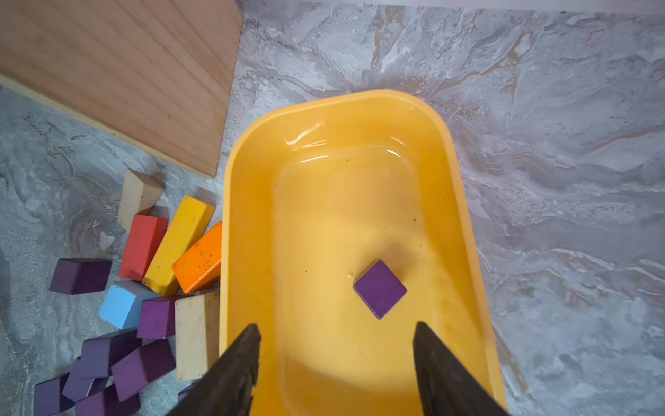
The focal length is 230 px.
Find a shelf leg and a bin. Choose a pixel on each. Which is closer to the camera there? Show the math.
Shelf leg: pixel (125, 71), depth: about 16.1 cm
Bin: pixel (251, 223), depth: about 18.9 cm
Comparison: 16.1 < 18.9
Closer to the camera: shelf leg
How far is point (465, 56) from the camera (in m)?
0.233
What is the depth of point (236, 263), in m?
0.168
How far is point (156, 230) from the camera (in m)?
0.241
